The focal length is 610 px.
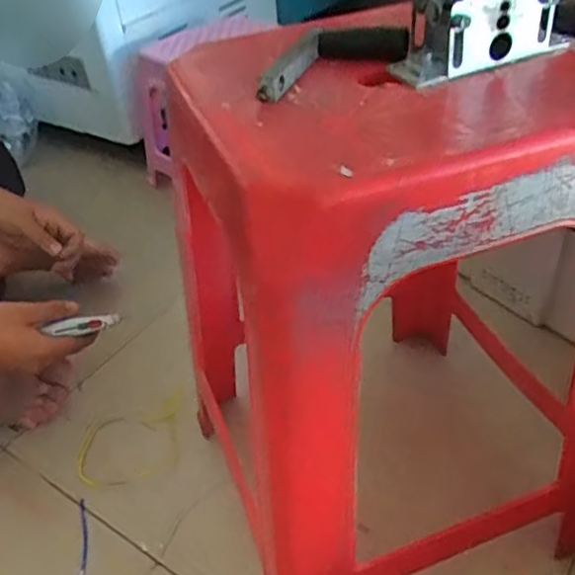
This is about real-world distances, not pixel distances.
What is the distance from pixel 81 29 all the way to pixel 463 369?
2.766 ft

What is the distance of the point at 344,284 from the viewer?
31.9cm

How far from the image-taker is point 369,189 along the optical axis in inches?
11.84

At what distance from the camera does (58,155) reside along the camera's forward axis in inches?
47.44

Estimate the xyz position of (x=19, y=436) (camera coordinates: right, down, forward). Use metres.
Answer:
(-0.322, 0.179, 0.738)

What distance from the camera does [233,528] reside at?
2.074 feet

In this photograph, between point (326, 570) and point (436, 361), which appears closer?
point (326, 570)

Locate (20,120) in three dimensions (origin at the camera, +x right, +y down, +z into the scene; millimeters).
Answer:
(-480, -301, 1103)

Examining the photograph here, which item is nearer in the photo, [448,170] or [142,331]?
[448,170]

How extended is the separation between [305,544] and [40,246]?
21.80 inches

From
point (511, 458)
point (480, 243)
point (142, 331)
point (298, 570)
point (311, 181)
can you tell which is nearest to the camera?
point (311, 181)

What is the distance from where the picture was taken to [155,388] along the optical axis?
976 millimetres

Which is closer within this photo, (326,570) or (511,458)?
(326,570)

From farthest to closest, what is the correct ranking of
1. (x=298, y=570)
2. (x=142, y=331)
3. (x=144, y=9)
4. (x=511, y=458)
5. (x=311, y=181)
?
(x=144, y=9), (x=142, y=331), (x=511, y=458), (x=298, y=570), (x=311, y=181)

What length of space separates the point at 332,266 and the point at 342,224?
0.02 metres

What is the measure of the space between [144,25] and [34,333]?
0.66 meters

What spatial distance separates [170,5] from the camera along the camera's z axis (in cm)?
111.0

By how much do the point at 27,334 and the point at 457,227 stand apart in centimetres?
51.5

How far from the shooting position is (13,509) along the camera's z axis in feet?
2.20

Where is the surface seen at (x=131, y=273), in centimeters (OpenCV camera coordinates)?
(-24.1, -2.2, 95.0)

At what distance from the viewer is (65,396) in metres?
0.75

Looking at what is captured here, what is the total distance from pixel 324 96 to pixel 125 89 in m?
0.79

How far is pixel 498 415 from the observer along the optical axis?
28.90 inches
